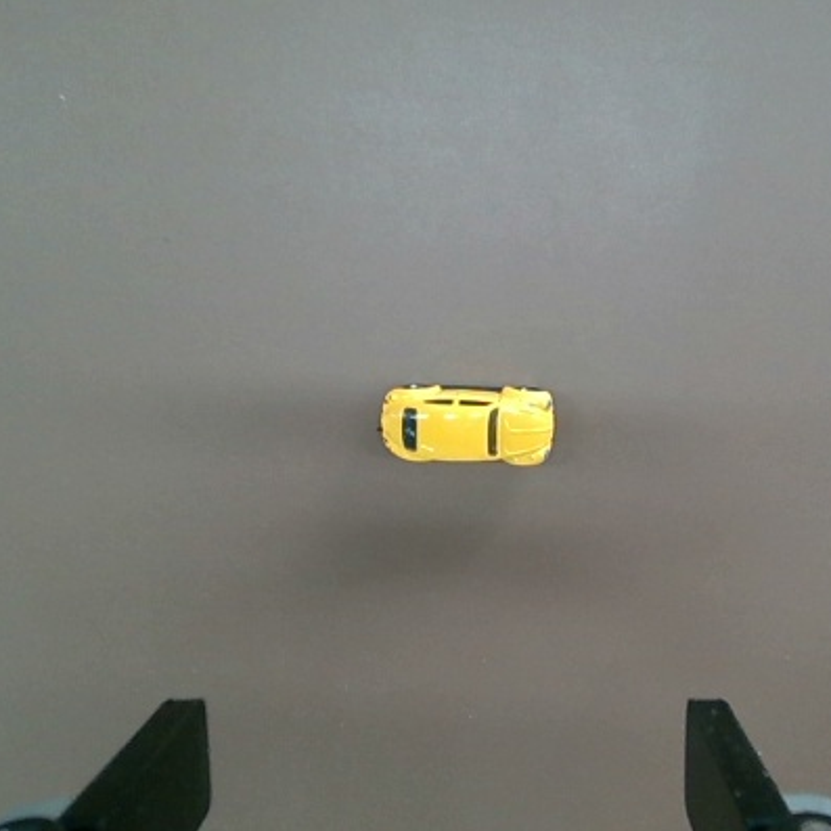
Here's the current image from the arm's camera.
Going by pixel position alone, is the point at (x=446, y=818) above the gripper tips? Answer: no
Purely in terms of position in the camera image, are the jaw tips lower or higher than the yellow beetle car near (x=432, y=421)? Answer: lower
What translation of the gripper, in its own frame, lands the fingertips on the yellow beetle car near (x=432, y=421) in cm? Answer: 2.9 left, 2.8 up and 30.4 forward
